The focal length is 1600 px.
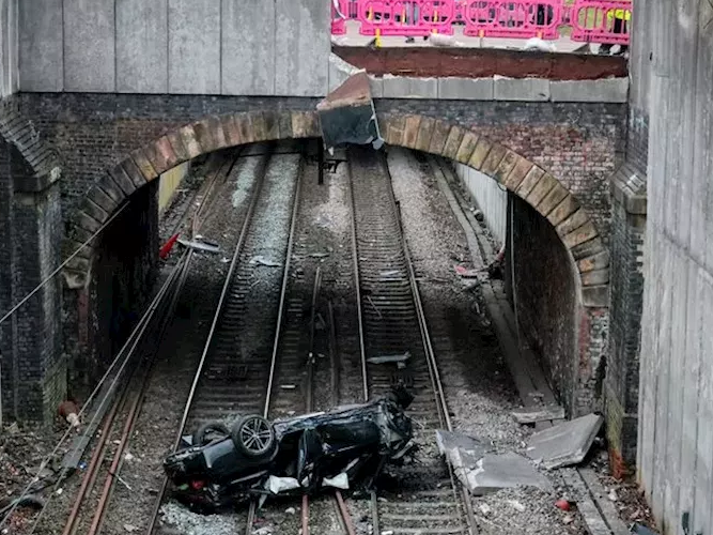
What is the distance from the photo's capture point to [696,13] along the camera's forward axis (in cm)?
1535

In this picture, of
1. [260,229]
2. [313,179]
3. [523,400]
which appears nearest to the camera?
[523,400]

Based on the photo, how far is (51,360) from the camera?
1987 centimetres

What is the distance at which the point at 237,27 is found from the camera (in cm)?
1975

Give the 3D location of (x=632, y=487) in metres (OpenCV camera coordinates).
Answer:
(3.07, 2.44, 17.94)

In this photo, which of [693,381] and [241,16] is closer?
[693,381]

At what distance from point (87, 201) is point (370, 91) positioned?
3868 millimetres

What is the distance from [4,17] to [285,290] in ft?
29.8

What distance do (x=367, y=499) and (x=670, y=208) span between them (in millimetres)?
4483

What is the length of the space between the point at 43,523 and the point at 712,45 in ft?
26.5

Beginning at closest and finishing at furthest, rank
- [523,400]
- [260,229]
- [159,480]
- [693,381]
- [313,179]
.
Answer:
1. [693,381]
2. [159,480]
3. [523,400]
4. [260,229]
5. [313,179]

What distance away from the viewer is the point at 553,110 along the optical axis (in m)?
19.8

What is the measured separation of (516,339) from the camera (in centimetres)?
2459

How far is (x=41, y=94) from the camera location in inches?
790

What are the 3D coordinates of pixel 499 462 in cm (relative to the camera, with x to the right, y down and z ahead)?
(164, 223, 1840)

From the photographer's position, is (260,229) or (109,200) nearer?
(109,200)

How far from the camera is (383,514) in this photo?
668 inches

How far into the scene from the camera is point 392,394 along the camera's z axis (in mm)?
20647

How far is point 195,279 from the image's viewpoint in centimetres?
2797

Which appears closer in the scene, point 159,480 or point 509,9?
point 159,480

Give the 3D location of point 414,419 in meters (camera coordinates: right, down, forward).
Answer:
(0.73, 1.93, 20.34)

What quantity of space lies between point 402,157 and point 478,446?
24262mm

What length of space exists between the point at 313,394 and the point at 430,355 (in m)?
2.41
